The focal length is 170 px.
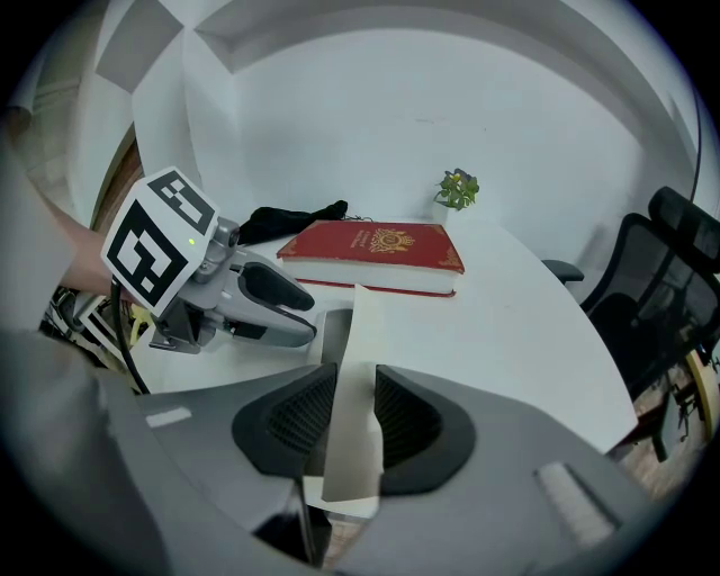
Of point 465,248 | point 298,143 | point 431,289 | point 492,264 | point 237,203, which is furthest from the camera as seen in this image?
point 237,203

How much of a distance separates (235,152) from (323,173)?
0.308 metres

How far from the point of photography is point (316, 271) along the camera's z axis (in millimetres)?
251

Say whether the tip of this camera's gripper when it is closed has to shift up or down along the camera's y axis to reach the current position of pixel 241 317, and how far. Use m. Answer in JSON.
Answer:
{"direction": "up", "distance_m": 0.030}

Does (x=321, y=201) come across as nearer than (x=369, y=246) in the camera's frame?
No

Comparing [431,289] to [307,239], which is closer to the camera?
[431,289]

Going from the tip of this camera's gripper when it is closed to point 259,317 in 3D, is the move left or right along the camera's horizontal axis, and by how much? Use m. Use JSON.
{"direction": "left", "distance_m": 0.068}

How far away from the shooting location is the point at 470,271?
0.270 m

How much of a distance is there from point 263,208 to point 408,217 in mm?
457

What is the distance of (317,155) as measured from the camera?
0.416 m

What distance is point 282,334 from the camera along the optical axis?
0.137 metres

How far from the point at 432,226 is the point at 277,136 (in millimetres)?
514

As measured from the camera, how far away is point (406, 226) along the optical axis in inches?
12.50

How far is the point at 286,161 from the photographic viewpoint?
1.419 ft

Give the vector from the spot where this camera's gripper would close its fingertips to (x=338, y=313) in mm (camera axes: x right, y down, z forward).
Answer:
(-16, -21, 85)

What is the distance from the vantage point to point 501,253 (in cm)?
31.2

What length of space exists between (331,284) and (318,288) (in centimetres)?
2.0

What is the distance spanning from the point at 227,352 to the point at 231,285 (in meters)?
0.115

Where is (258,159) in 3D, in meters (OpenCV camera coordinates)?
(-0.324, -0.409, 0.429)

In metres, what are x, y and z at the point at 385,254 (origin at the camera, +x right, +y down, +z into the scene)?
(0.038, -0.043, 0.232)

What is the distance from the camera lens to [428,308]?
0.214 m

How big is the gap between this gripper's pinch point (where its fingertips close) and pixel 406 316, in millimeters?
122

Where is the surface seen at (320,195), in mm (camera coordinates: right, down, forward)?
(-120, -285, 494)

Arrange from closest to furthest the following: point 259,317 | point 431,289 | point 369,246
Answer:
point 259,317 → point 431,289 → point 369,246

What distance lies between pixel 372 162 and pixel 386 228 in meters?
0.254

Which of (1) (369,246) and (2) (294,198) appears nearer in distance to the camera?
(1) (369,246)

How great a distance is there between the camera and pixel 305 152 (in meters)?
0.412
